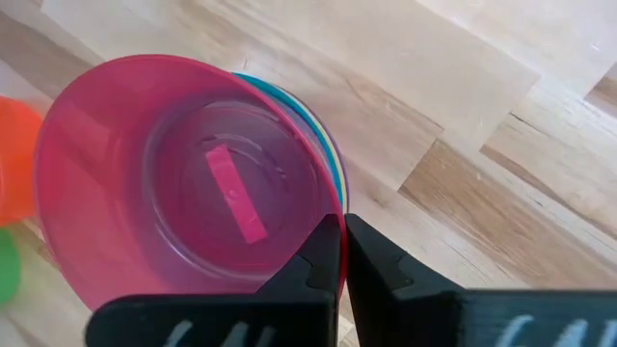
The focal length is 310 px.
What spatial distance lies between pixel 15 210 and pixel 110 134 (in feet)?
0.662

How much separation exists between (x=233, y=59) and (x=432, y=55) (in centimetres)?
11.8

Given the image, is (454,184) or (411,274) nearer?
(411,274)

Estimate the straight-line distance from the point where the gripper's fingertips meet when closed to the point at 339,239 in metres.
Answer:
0.025

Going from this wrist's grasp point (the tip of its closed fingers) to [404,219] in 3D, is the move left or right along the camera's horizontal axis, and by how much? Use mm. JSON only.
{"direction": "right", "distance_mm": 42}

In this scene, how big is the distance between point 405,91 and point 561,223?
0.346 feet

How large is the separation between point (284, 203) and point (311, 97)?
0.265 ft

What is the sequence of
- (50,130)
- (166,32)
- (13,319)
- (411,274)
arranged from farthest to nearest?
(13,319) → (166,32) → (50,130) → (411,274)

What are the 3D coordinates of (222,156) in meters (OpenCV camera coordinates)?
(-0.039, -0.007, 0.131)

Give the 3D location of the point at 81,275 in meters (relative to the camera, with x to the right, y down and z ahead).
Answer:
(-0.092, 0.040, 0.122)

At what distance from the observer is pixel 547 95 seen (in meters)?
0.152

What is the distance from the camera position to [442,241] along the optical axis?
6.97 inches

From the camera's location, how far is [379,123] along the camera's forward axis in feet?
0.581

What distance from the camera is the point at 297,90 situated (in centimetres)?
18.8

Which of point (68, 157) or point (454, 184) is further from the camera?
point (454, 184)

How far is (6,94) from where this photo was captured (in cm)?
26.0

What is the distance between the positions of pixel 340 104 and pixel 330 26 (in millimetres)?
44

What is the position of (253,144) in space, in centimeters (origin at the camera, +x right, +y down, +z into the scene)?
(-2.5, -1.2, 12.8)

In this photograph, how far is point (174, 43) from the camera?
20.7cm

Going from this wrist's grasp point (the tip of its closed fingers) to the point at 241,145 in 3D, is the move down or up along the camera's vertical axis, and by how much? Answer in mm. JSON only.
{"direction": "up", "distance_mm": 31}

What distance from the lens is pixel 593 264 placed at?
0.158 metres

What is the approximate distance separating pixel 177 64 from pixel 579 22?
0.590 ft

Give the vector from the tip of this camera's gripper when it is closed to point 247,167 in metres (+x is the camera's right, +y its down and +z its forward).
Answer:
(-0.038, -0.021, 0.021)

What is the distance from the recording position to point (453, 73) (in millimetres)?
163

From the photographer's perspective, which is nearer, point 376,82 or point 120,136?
point 120,136

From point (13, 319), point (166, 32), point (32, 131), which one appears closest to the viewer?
point (166, 32)

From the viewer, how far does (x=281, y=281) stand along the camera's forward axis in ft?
0.201
